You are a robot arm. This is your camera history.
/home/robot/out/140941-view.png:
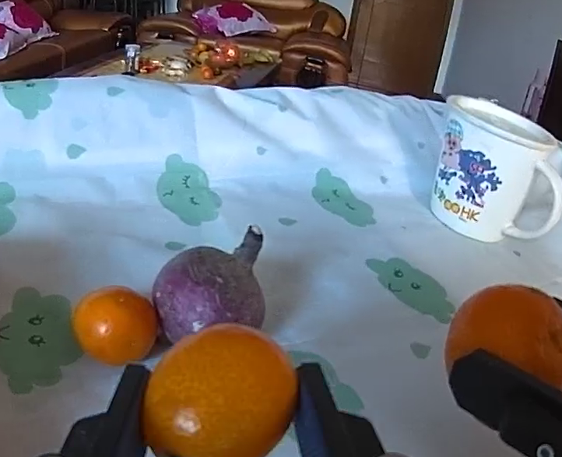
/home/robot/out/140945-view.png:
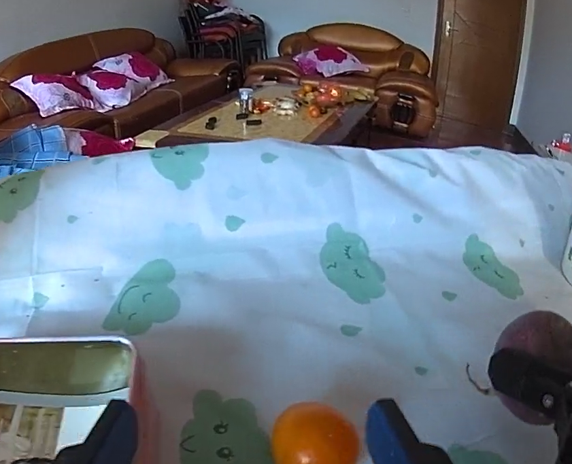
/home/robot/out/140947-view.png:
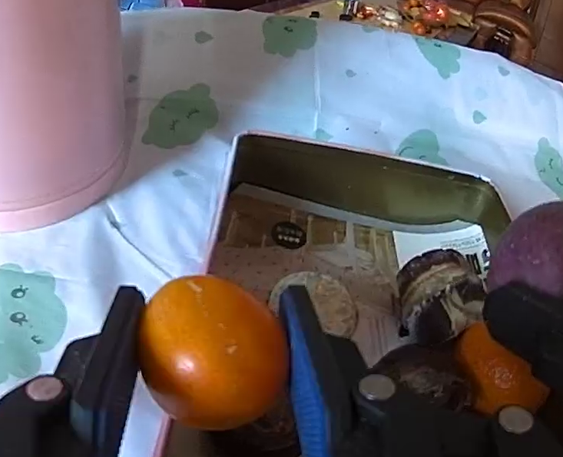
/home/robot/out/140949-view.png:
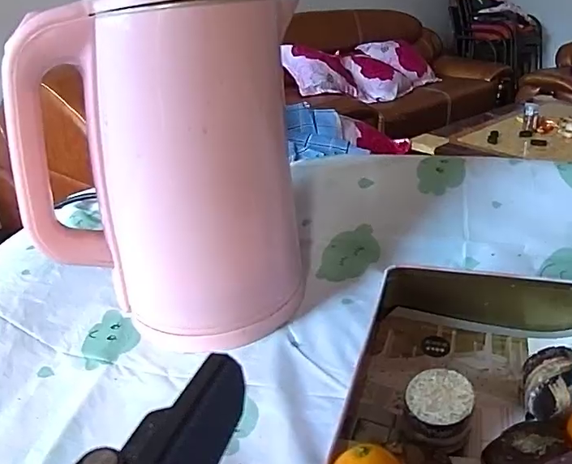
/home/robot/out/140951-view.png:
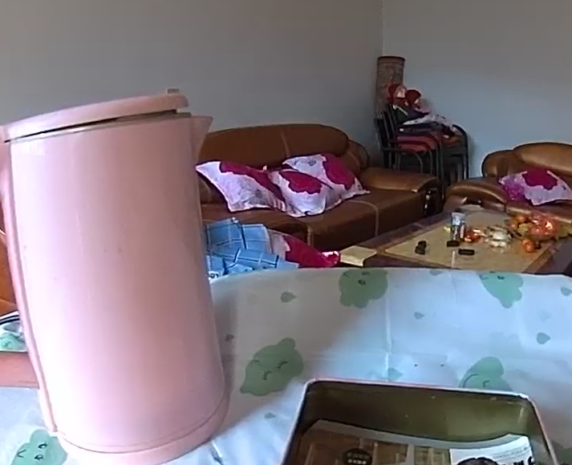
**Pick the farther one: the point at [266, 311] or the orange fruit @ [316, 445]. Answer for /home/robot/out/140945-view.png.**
The point at [266, 311] is the farther one.

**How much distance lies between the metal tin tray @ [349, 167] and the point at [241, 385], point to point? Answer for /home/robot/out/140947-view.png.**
Just about 175 mm.

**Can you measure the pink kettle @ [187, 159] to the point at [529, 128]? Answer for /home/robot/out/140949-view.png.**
Looks like 1869 mm.

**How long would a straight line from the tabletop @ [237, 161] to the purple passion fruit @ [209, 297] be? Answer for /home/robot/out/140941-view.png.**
Around 191 mm, point to point.

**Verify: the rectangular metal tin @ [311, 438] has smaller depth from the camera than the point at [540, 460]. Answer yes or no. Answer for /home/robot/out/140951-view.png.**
No

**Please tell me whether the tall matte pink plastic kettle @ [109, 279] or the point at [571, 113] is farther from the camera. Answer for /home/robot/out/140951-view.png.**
The point at [571, 113] is further away.

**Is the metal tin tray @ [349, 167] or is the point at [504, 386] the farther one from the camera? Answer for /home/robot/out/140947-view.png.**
The metal tin tray @ [349, 167] lies farther out.

